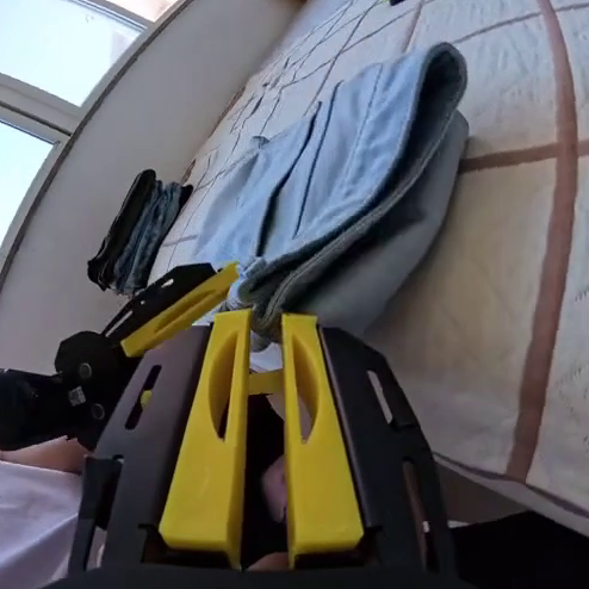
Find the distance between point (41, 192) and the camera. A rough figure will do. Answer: 112 cm, roughly.
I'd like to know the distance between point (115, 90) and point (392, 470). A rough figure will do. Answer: They're about 175 cm apart.
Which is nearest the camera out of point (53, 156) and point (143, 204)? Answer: It looks like point (143, 204) is nearer.
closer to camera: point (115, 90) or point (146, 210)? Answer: Point (146, 210) is nearer the lens.
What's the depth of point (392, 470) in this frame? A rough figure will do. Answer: Somewhere near 7 cm.
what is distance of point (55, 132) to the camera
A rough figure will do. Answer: Close to 124 cm.
